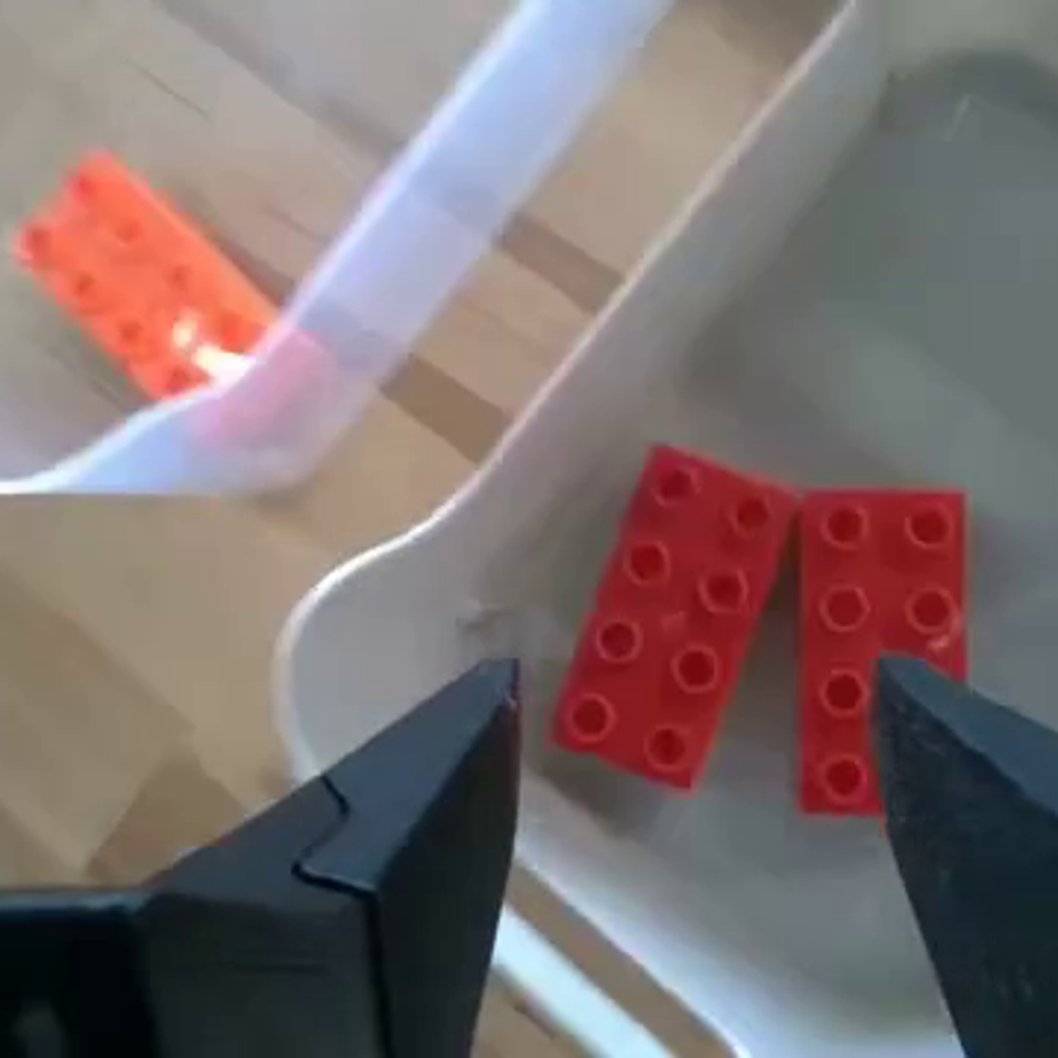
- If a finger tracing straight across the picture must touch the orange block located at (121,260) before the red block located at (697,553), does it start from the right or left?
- Left
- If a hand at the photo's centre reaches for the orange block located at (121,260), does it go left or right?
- Left
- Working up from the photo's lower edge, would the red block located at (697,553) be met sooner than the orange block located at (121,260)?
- Yes
